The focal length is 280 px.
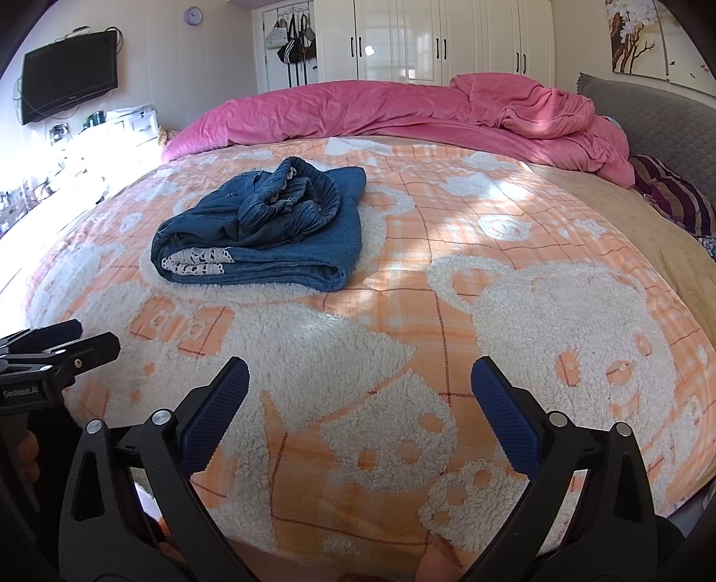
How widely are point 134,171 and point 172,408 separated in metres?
1.768

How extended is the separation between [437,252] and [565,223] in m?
0.207

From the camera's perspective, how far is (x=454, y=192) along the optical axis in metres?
0.356

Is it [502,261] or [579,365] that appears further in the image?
[502,261]

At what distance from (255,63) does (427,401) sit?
395.4cm

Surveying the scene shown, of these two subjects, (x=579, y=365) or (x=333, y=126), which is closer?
(x=579, y=365)

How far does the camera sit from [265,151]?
0.615 meters

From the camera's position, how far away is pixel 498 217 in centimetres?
29.3

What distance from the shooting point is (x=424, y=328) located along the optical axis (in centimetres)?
16.4

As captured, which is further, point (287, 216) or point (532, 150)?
point (532, 150)

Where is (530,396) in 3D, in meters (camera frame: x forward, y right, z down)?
(0.072, 0.057, 0.036)

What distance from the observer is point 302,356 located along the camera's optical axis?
154mm

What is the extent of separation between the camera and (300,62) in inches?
97.63

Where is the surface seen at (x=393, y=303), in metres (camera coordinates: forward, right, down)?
(0.185, 0.024, 0.012)

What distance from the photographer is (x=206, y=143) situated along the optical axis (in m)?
0.803

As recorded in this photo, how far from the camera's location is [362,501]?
9.5 cm

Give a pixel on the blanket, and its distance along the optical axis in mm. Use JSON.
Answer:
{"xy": [447, 250], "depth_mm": 237}

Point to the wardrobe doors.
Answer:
[402,40]

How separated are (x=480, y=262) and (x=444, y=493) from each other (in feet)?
0.596
